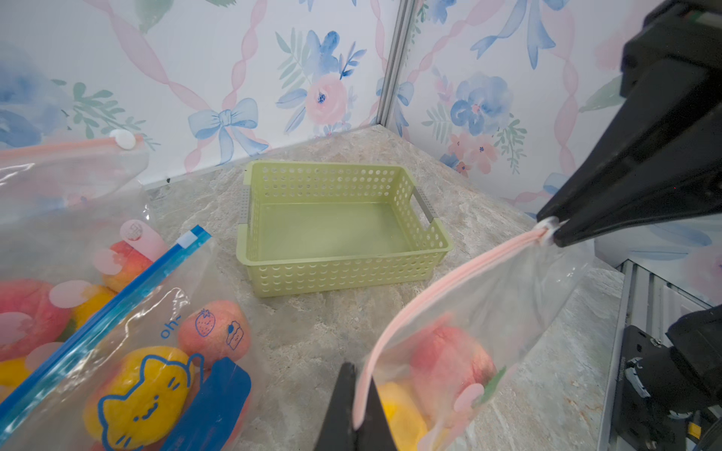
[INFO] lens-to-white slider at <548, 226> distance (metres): 0.129
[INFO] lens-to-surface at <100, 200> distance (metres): 0.225
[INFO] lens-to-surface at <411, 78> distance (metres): 0.742
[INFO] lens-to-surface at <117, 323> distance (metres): 0.169
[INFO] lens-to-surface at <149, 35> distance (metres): 0.379
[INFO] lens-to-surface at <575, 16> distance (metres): 0.474
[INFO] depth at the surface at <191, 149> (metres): 0.503
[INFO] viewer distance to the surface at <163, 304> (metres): 0.191
